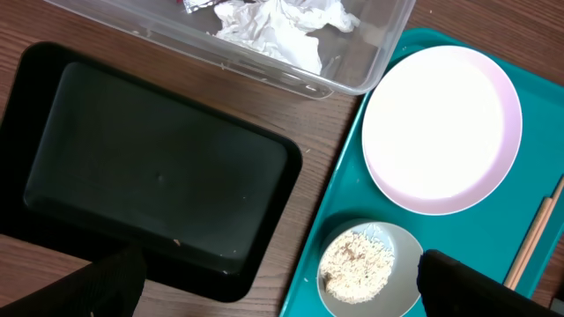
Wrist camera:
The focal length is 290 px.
left or right from the jaws to the round pale pink-white plate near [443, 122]: right
the black tray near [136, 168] sideways correction: 0.159 m left
remaining gripper advance to the black tray: 0.202 m
remaining gripper advance to the round pale pink-white plate: 0.244 m
